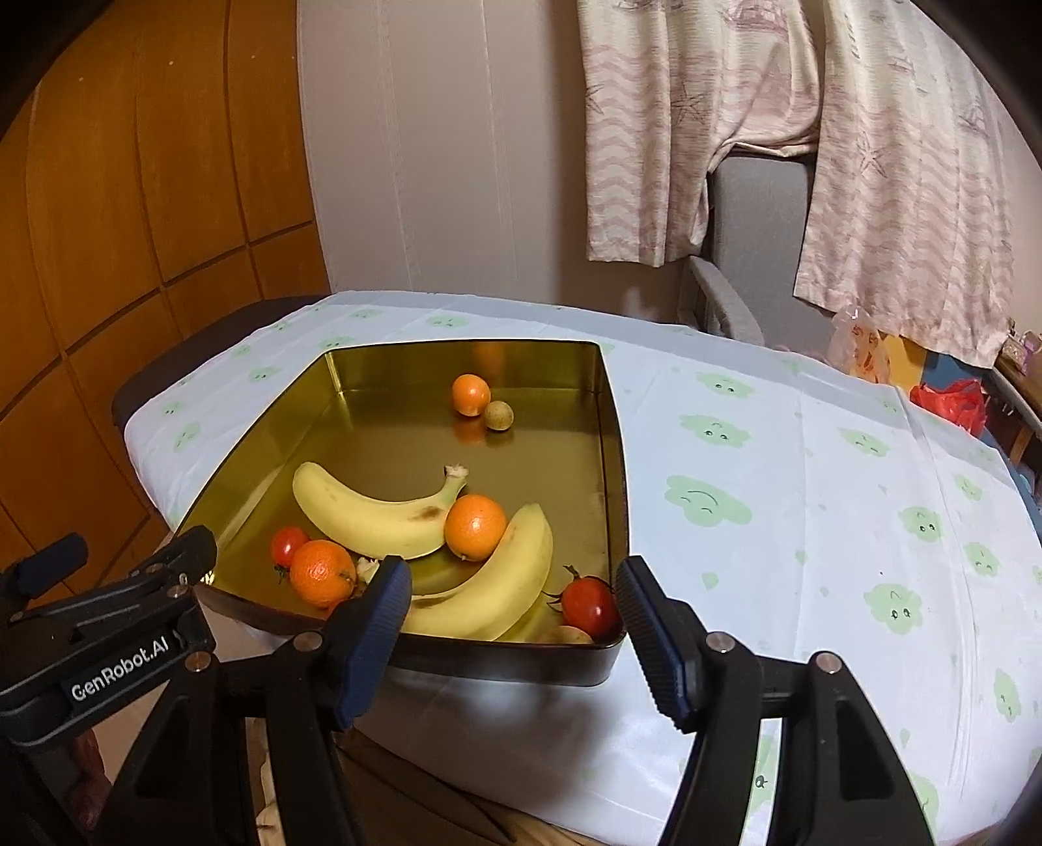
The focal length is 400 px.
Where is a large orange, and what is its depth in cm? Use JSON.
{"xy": [475, 521], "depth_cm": 22.3}
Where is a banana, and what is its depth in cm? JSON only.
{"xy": [370, 527], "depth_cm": 22.5}
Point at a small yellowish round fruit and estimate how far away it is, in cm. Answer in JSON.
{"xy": [497, 412], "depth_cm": 32.8}
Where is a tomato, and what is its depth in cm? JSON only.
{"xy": [287, 539], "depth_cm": 21.9}
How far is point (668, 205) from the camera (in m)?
0.871
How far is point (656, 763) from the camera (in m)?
0.138
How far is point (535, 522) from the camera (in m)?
0.228
